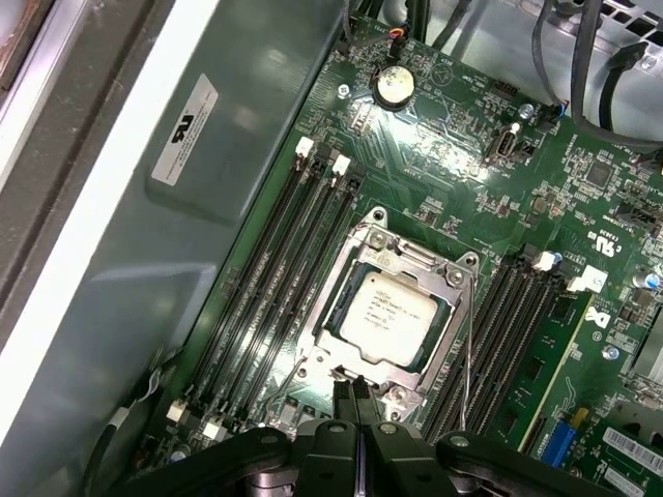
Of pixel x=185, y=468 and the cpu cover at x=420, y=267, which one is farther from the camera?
The cpu cover at x=420, y=267
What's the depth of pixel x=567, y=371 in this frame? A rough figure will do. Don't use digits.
Twenty-two centimetres
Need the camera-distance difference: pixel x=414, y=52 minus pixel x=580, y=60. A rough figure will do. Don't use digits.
Five centimetres
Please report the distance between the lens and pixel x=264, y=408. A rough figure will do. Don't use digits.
Twenty-two centimetres
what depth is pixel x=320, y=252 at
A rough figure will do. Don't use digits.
Twenty-two centimetres
